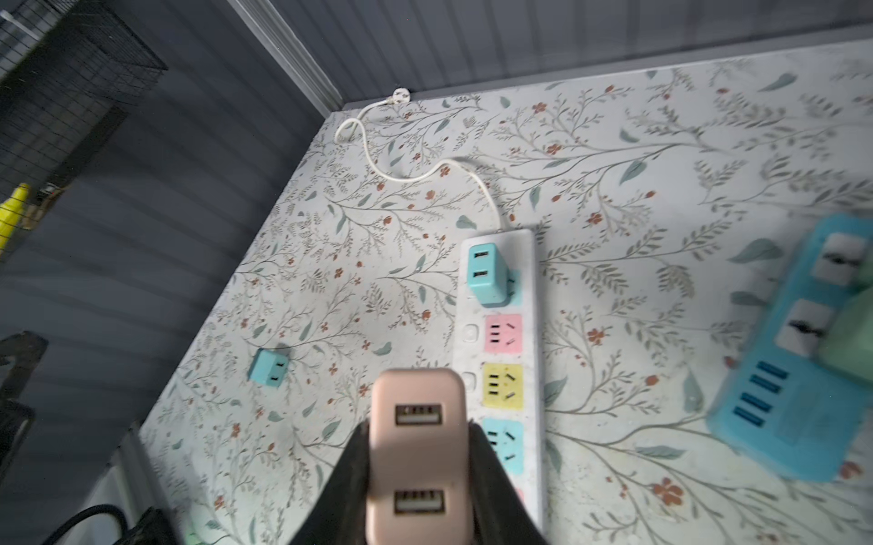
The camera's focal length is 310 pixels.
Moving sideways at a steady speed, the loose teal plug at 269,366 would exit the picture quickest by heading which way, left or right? left
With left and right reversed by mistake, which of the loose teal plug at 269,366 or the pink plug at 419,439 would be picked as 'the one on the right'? the loose teal plug
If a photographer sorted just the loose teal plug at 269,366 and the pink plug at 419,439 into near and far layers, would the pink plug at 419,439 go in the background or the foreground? the foreground
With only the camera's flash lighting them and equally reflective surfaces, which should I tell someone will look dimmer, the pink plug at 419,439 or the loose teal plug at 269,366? the loose teal plug
